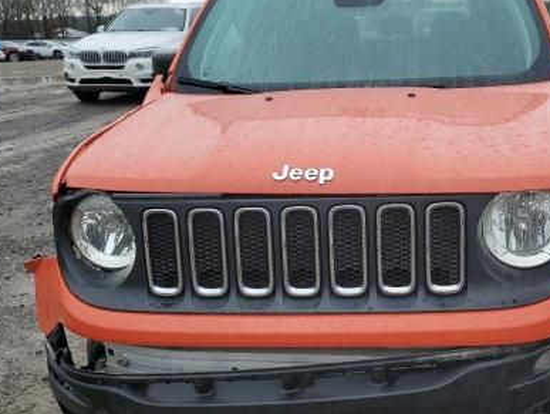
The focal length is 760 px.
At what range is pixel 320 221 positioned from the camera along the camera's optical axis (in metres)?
2.07

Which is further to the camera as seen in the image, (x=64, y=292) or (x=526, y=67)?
(x=526, y=67)

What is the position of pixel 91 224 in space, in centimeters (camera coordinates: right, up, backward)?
(-55, -5, -237)

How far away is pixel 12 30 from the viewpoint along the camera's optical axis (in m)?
82.1

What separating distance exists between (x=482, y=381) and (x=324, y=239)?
0.56 metres

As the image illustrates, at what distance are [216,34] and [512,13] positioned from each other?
53.9 inches

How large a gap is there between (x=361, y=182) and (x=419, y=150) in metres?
0.23

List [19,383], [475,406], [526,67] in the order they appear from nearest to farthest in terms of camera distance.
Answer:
[475,406], [526,67], [19,383]

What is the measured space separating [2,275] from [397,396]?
148 inches

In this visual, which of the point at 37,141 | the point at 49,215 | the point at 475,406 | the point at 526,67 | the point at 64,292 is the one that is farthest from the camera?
the point at 37,141

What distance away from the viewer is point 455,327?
6.46 ft

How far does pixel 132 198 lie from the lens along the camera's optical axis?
7.28 ft

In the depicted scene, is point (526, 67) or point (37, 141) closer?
point (526, 67)

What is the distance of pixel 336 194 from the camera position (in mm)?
2055

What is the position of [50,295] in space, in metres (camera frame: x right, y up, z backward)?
(-0.71, -0.28, -2.49)

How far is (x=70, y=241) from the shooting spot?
2.39 meters

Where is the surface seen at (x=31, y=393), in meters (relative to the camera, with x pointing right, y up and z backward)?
(-1.09, -0.84, -3.53)

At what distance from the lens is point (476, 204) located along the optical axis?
2.02 metres

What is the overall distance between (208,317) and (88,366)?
18.6 inches

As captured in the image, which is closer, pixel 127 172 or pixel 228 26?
pixel 127 172

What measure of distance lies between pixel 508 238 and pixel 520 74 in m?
1.19

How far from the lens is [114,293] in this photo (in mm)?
2282

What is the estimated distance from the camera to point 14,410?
339 centimetres
